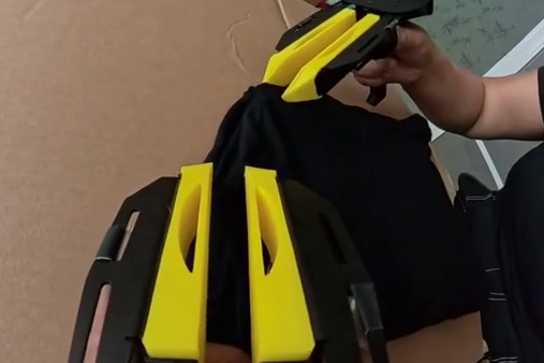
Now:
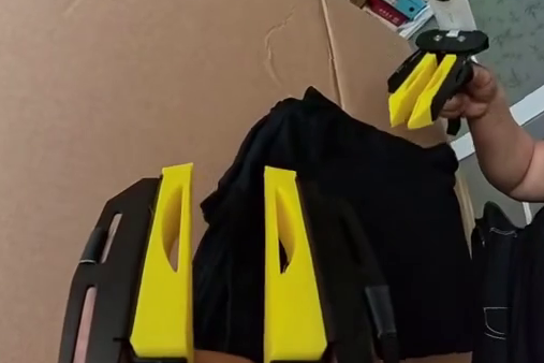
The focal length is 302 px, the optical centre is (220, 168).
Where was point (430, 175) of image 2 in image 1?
[409, 146]
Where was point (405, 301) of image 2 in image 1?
[409, 266]
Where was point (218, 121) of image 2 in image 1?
[191, 109]
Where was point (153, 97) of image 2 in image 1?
[123, 89]
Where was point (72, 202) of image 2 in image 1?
[45, 199]
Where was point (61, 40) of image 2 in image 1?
[24, 42]
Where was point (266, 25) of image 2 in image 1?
[227, 21]
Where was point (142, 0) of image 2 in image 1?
[103, 3]
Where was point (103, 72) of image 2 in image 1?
[69, 69]
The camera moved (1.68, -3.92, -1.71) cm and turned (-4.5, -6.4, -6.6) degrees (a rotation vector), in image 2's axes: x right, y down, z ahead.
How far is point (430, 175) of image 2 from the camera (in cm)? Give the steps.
Same point in image 1: (409, 146)
Lens distortion: too large to triangulate
Depth ≈ 35.2 cm
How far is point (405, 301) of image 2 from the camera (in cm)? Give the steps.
Same point in image 1: (409, 266)
Lens distortion: too large to triangulate
Depth ≈ 28.3 cm
